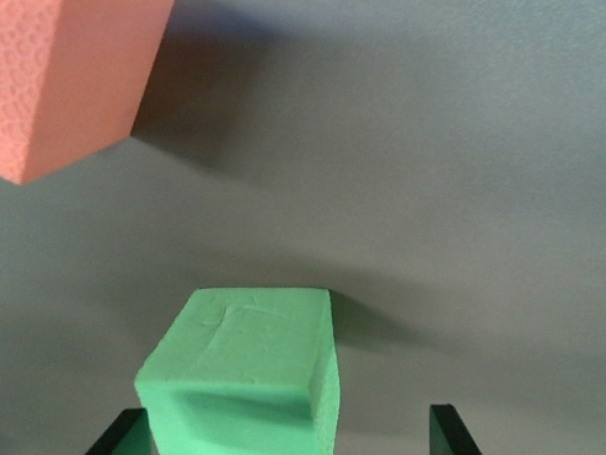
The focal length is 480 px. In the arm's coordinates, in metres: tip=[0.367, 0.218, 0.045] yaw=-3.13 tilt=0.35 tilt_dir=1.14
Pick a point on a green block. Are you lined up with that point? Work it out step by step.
Green block: pixel (246, 417)
Spot straight below the gripper: (291, 412)
Offset right in the picture ≈ -0.013 m
Offset up in the picture ≈ 0.007 m
Picture right, in the arm's axes = (cos(yaw), sin(yaw)) = (cos(-3.13), sin(-3.13)) = (-1.000, -0.012)
Picture up, in the arm's axes = (-sin(yaw), cos(yaw)) = (0.012, -1.000)
Move = offset right × picture right + offset up × picture up = -0.013 × (-1.000, -0.012) + 0.007 × (0.012, -1.000) = (0.013, -0.007) m
Target = tip + move = (0.367, 0.218) + (0.013, -0.007) = (0.380, 0.211) m
Distance to move = √(0.013² + (-0.007)²) = 0.015 m
Lined up (within 0.02 m)? 0.015 < 0.02, so yes
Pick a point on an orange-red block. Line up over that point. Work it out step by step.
Orange-red block: pixel (32, 53)
Spot straight below the gripper: (291, 412)
Offset right in the picture ≈ -0.056 m
Offset up in the picture ≈ 0.117 m
Picture right, in the arm's axes = (cos(yaw), sin(yaw)) = (cos(-3.13), sin(-3.13)) = (-1.000, -0.012)
Picture up, in the arm's axes = (-sin(yaw), cos(yaw)) = (0.012, -1.000)
Move = offset right × picture right + offset up × picture up = -0.056 × (-1.000, -0.012) + 0.117 × (0.012, -1.000) = (0.057, -0.116) m
Target = tip + move = (0.367, 0.218) + (0.057, -0.116) = (0.424, 0.102) m
Distance to move = √(0.057² + (-0.116)²) = 0.129 m
Lined up to begin with (within 0.02 m)? 0.129 ≥ 0.02, so no
